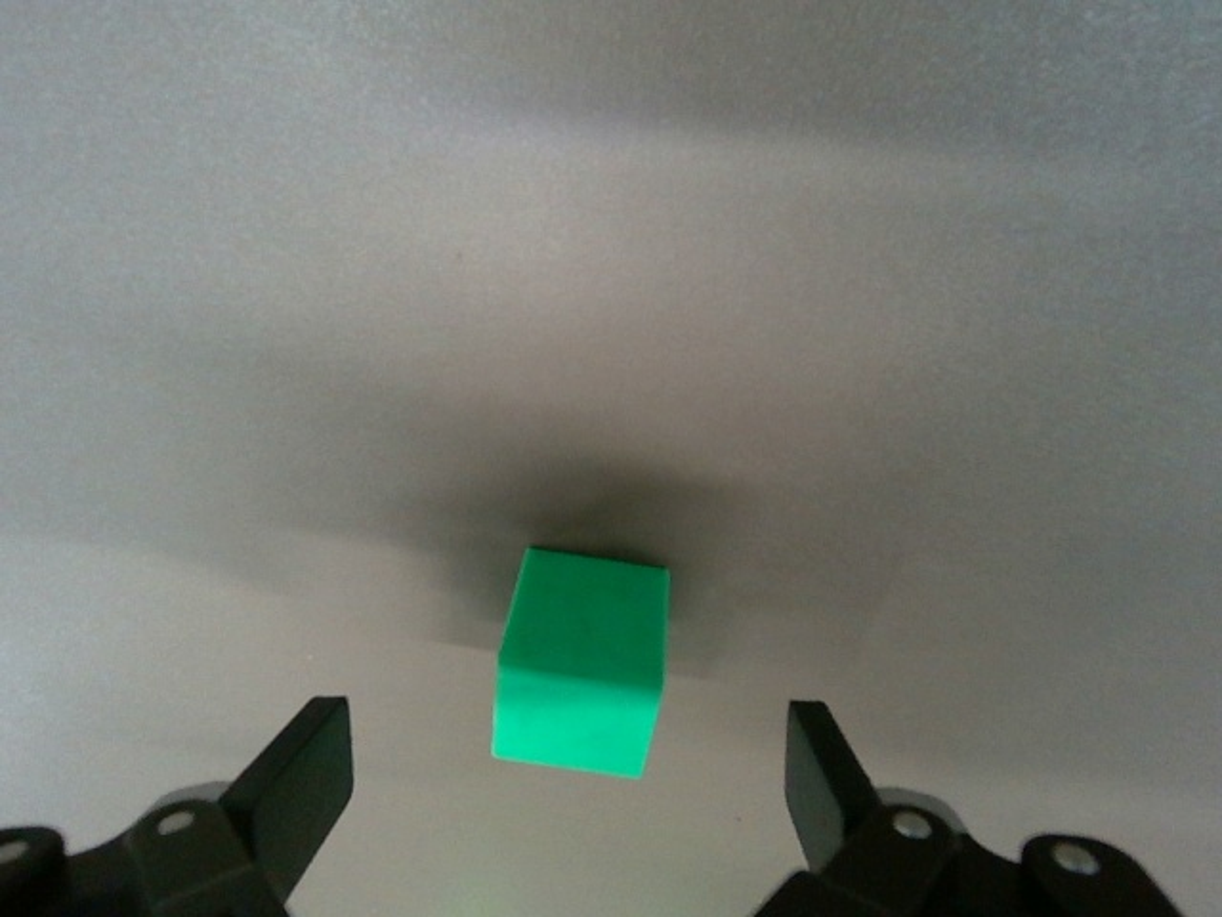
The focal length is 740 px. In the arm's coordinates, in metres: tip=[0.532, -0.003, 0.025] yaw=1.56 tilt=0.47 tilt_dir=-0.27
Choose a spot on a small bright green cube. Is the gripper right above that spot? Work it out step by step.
Small bright green cube: at (583, 661)
Spot straight below the gripper: (569, 746)
Offset right in the picture ~ 0.004 m
Offset up in the picture ~ 0.024 m
Picture right, in the arm's axes = (cos(yaw), sin(yaw)) = (cos(1.56), sin(1.56)) = (0.011, 1.000)
Picture up, in the arm's axes = (-sin(yaw), cos(yaw)) = (-1.000, 0.011)
Move = offset right * picture right + offset up * picture up = 0.004 * (0.011, 1.000) + 0.024 * (-1.000, 0.011) = (-0.024, 0.004) m
New position = tip + move = (0.532, -0.003) + (-0.024, 0.004) = (0.508, 0.001) m
Length of the move = sqrt((-0.024)**2 + 0.004**2) = 0.024 m
Lined up (within 0.02 m)? 0.024 >= 0.02, so no
